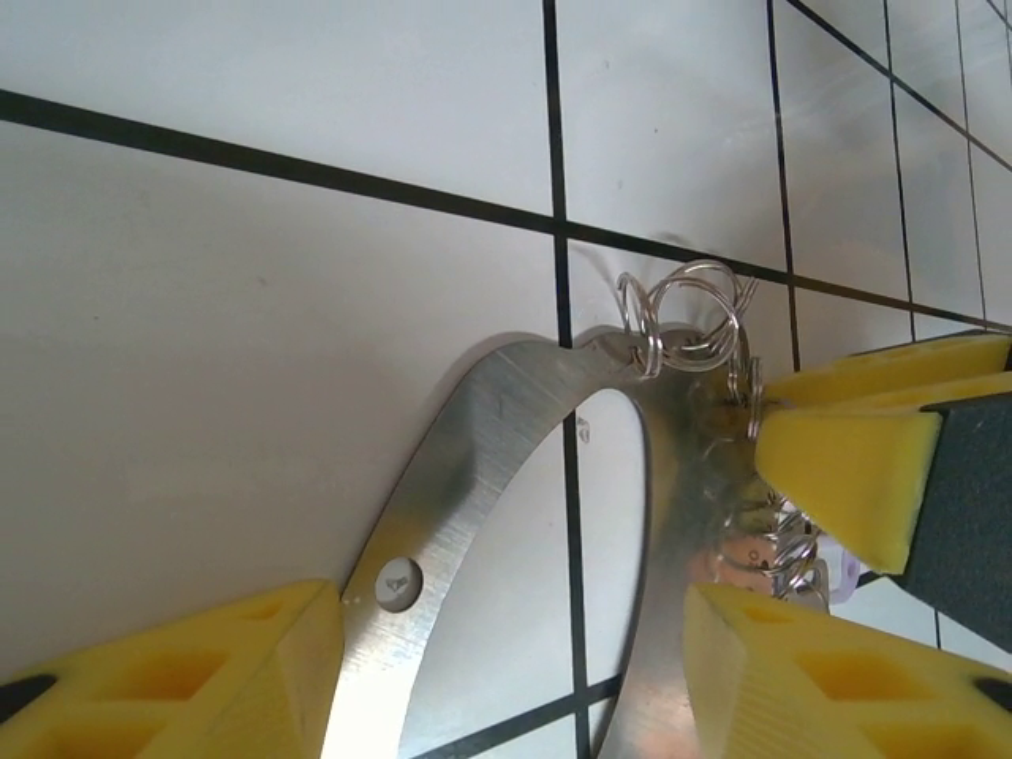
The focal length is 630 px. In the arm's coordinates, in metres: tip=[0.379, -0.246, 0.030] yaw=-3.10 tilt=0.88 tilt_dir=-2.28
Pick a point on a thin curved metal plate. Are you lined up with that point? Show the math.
Thin curved metal plate: at (517, 394)
Spot straight below the gripper: (433, 588)
Gap right in the image ≈ 0.019 m
Gap up in the image ≈ 0.036 m
Image right, in the arm's axes = (cos(yaw), sin(yaw)) = (cos(-3.10), sin(-3.10)) = (-0.999, -0.042)
Image up, in the arm's axes = (-sin(yaw), cos(yaw)) = (0.042, -0.999)
Move = gap right × image right + gap up × image up = 0.019 × (-0.999, -0.042) + 0.036 × (0.042, -0.999) = (-0.017, -0.037) m
Goal = tip + move = (0.379, -0.246) + (-0.017, -0.037) = (0.362, -0.283) m
Distance to move = √((-0.017)² + (-0.037)²) = 0.041 m
Lined up (within 0.02 m)? 0.041 ≥ 0.02, so no
